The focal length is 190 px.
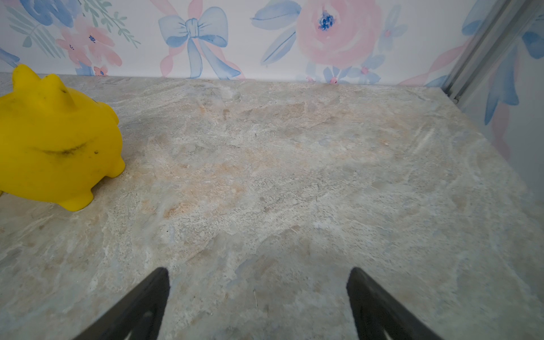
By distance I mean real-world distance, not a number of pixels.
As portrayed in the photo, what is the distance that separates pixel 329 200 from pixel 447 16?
13.67 inches

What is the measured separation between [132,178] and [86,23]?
1.284ft

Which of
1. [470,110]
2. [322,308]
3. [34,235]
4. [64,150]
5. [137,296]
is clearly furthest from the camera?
[470,110]

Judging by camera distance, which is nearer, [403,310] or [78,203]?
[403,310]

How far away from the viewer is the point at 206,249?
0.19 metres

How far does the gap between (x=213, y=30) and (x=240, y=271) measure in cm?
39.9

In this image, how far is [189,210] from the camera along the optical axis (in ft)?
0.70

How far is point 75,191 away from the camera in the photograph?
0.647 feet

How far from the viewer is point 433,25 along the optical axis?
1.017 feet

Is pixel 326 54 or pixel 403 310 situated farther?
pixel 326 54

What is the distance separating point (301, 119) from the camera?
0.31m

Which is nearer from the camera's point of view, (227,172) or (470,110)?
(227,172)

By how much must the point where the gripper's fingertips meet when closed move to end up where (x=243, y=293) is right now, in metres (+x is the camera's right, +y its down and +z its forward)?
(-0.015, 0.048, 0.067)

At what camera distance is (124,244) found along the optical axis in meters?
0.19

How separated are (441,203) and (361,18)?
0.29m

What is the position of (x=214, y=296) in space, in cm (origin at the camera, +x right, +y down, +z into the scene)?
(-3.9, 10.0, 16.1)

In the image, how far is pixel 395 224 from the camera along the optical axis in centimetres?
19.8

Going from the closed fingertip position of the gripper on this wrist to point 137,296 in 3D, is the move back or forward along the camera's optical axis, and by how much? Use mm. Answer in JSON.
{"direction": "back", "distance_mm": 27}

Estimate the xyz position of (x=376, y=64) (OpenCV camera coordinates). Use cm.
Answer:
(22.3, -18.8, 36.3)

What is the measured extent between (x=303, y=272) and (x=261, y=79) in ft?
1.19

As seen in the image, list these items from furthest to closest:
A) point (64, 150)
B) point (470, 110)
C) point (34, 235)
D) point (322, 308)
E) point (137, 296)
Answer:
point (470, 110), point (34, 235), point (64, 150), point (322, 308), point (137, 296)

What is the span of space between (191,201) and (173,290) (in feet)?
0.28

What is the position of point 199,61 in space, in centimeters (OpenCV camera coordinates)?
(-13.1, -21.9, 41.4)

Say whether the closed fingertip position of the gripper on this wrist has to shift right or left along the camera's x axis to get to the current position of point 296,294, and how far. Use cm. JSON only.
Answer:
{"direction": "right", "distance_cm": 3.1}

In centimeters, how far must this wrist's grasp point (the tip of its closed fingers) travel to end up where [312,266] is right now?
9.8

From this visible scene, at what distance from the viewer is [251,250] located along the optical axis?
18.5 centimetres

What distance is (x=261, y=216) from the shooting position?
0.680 ft
